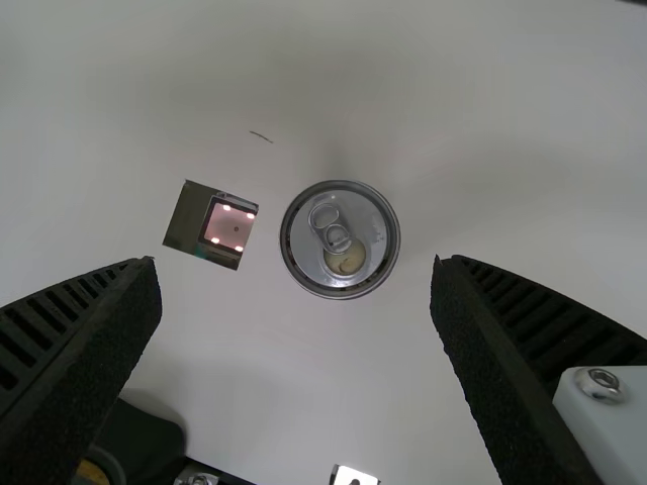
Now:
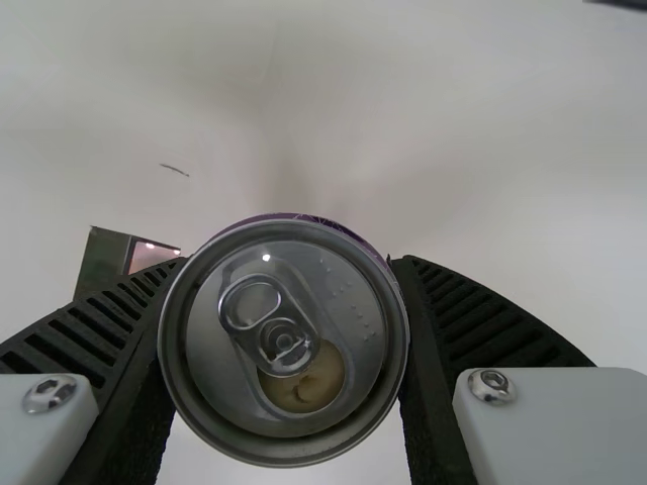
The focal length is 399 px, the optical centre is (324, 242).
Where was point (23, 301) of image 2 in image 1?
[123, 239]
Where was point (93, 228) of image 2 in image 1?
[187, 181]
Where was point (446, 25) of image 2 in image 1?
[513, 25]
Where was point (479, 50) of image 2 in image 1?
[543, 48]
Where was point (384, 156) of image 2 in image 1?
[447, 137]
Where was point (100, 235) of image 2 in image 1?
[191, 189]
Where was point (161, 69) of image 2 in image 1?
[257, 51]
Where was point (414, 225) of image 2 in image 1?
[470, 202]
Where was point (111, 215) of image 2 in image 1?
[203, 172]
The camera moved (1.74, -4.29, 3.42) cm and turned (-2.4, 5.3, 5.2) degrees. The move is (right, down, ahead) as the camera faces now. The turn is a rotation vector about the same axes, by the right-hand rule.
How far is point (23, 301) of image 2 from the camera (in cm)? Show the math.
Same point in image 1: (123, 239)
Lens distortion: small
With the camera's turn undone = (123, 239) rotated by (2.4, -5.3, -5.2) degrees = (74, 243)
Parallax in y = 243 - 301 = -58 px
Pixels from centre = 243 - 242 = 1 px
Depth = (focal length × move down - pixels from centre × move ahead) / parallax = (399 × (-4.29) - 1 × 3.42) / (-58) = (-1711.71 - 3.42) / (-58) = -1715.13 / (-58) = 29.6 cm
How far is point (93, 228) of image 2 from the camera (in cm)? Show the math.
Same point in image 1: (187, 181)
Lens distortion: small
With the camera's turn undone = (187, 181) rotated by (2.4, -5.3, -5.2) degrees = (137, 176)
Parallax in y = 176 - 228 = -52 px
Pixels from centre = 176 - 242 = -66 px
Depth = (focal length × move down - pixels from centre × move ahead) / parallax = (399 × (-4.29) - (-66) × 3.42) / (-52) = (-1711.71 - (-225.72)) / (-52) = -1485.99 / (-52) = 28.6 cm
